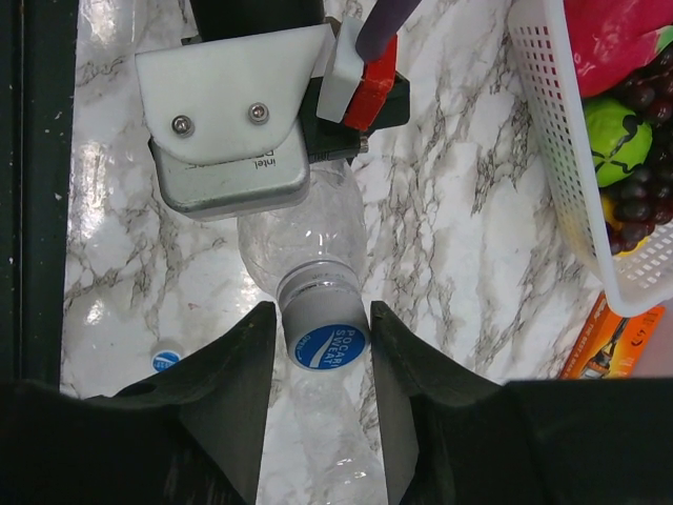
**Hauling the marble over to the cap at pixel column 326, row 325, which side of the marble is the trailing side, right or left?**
right

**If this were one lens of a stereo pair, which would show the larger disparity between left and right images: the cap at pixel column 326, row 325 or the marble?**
the cap

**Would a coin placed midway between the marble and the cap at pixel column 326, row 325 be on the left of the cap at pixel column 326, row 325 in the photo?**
no

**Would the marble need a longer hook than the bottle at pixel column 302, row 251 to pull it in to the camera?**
yes

